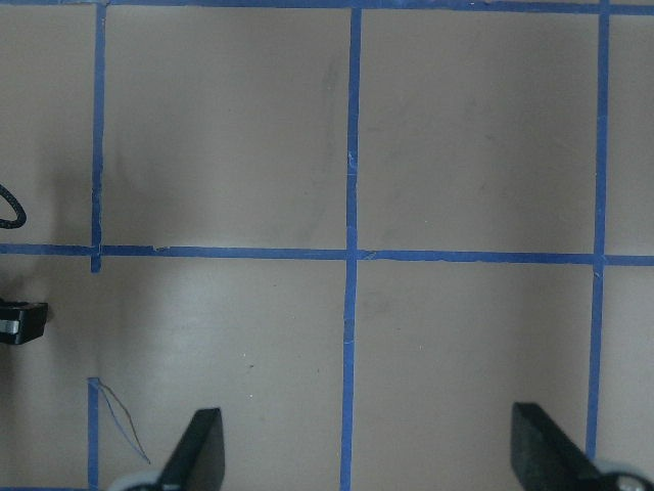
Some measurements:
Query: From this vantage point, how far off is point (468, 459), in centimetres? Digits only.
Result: 46.4
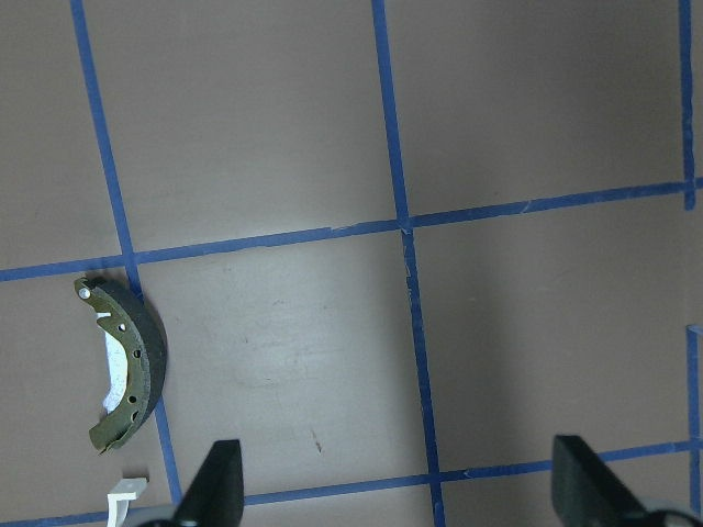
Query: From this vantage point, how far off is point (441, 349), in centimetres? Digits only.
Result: 45.4
